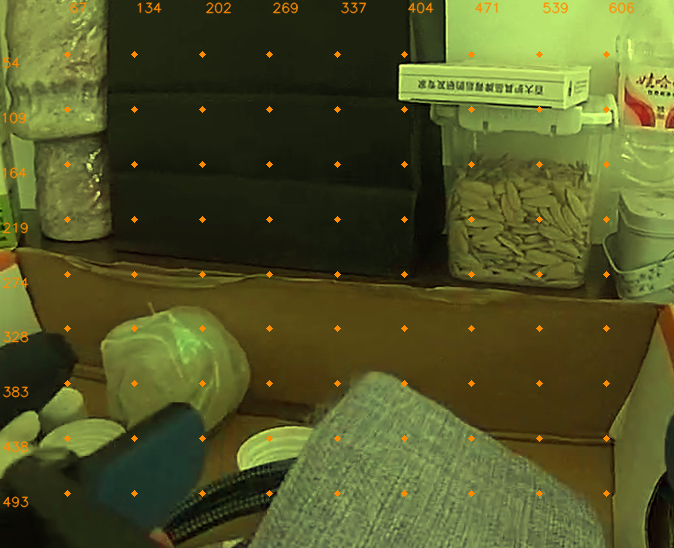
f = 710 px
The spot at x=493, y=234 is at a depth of 47.1 centimeters.
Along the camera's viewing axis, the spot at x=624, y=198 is 46.1 centimeters out.
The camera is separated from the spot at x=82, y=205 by 60.0 centimeters.
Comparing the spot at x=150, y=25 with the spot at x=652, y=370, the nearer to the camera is the spot at x=652, y=370.
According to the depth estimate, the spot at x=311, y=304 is 31.4 centimeters from the camera.
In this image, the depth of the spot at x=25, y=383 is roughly 26.5 centimeters.
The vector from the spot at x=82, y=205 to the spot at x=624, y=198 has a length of 44.5 centimeters.
